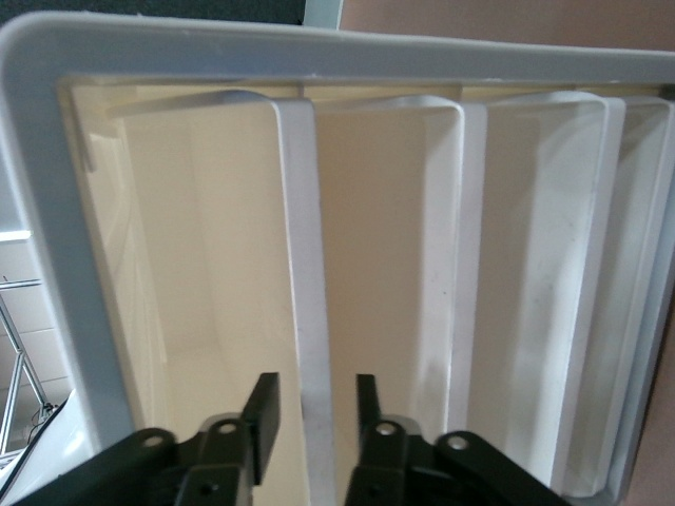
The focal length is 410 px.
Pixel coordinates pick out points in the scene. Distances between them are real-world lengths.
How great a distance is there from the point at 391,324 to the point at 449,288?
50 millimetres

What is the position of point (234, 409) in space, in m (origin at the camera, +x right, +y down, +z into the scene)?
(-0.094, 0.134, 0.360)

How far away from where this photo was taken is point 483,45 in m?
0.135

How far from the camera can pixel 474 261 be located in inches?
6.34

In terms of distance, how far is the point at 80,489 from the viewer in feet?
0.297

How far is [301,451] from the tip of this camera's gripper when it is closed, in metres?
0.024

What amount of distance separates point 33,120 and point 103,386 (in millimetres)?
70

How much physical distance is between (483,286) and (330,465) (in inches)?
5.43

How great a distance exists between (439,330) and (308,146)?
3.94 inches

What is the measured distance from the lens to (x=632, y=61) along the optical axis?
16.7cm

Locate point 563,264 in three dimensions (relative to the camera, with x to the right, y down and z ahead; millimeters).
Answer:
(108, 3, 196)

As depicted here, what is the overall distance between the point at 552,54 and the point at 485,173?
0.230 feet

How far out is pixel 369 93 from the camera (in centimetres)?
14.4

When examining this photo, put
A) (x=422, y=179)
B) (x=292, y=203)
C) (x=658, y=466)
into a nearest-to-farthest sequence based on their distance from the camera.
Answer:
(x=292, y=203)
(x=422, y=179)
(x=658, y=466)

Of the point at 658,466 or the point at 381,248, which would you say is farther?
the point at 658,466

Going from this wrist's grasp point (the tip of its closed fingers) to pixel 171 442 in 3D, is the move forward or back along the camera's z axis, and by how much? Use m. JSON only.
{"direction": "back", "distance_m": 0.053}

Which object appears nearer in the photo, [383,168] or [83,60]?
[83,60]

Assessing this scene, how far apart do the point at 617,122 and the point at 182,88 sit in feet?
0.543

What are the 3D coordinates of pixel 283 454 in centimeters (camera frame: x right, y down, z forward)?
(-2.4, 8.3, 17.1)

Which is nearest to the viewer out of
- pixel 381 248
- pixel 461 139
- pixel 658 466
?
pixel 461 139

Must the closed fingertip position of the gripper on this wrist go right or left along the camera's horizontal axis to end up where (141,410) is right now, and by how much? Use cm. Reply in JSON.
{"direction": "left", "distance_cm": 5.1}

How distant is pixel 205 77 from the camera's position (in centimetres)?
10.3

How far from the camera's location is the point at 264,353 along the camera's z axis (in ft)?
0.718

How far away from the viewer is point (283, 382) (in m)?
0.168

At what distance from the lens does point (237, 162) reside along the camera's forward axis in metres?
0.180

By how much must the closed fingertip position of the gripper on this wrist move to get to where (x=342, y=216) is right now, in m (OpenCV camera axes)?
(0.011, -0.082, 0.037)
